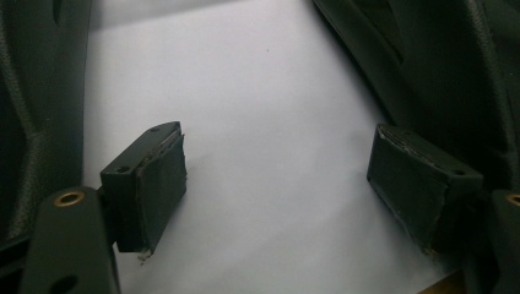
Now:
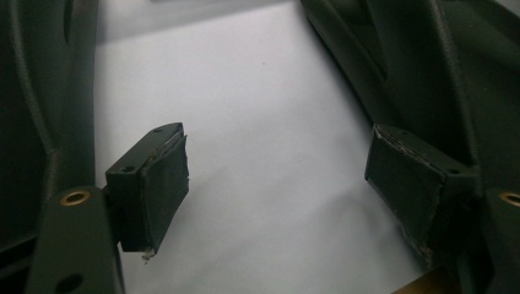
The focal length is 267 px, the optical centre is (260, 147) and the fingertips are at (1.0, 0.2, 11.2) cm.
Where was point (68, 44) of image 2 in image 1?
[57, 25]
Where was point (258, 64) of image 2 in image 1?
[262, 51]
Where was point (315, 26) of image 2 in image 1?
[323, 11]
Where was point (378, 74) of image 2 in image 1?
[393, 56]
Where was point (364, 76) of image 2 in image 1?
[377, 60]
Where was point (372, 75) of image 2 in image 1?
[386, 59]
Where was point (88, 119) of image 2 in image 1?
[78, 104]
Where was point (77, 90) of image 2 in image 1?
[66, 72]
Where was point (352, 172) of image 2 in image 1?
[361, 171]
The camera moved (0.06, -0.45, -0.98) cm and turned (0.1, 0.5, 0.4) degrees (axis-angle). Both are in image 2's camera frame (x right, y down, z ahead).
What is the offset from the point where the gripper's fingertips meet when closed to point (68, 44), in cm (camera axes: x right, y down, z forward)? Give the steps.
Match in image 1: (57, 25)
Lens distortion: small
With the camera's turn undone = (57, 25) rotated by (-0.1, -0.5, -0.4) degrees = (53, 26)
Parallax in y = 26 - 44 = -18 px
Pixels from centre = 26 - 147 = -121 px
Depth = (focal length * move down - pixels from centre * move ahead) / parallax = (267 * (-0.45) - (-121) * (-0.98)) / (-18) = (-120.15 - 118.58) / (-18) = -238.73 / (-18) = 13.3 cm
Right of the camera: about -9.7 cm
Down from the camera: about -5.2 cm
Offset = (right, down, depth) - fingertips = (-9.7, -5.2, 13.3) - (1.0, 0.2, 11.2) = (-10.7, -5.4, 2.1) cm
Between the fingers? no
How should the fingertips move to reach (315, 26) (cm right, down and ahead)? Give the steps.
Match in image 1: (323, 11)
Lens distortion: small
With the camera's turn undone = (323, 11) rotated by (-0.1, -0.5, -0.4) degrees = (320, 11)
Parallax in y = 11 - 26 = -15 px
Pixels from centre = 11 - 147 = -136 px
Depth = (focal length * move down - pixels from centre * move ahead) / parallax = (267 * (-0.45) - (-136) * (-0.98)) / (-15) = (-120.15 - 133.28) / (-15) = -253.43 / (-15) = 16.9 cm
Right of the camera = (x - centre x) * depth / focal length = (315 - 260) * 16.9 / 267 = 3.5 cm
Down from the camera = (y - centre y) * depth / focal length = (26 - 147) * 16.9 / 267 = -7.7 cm
Offset = (right, down, depth) - fingertips = (3.5, -7.7, 16.9) - (1.0, 0.2, 11.2) = (2.5, -7.9, 5.7) cm
Between the fingers? no
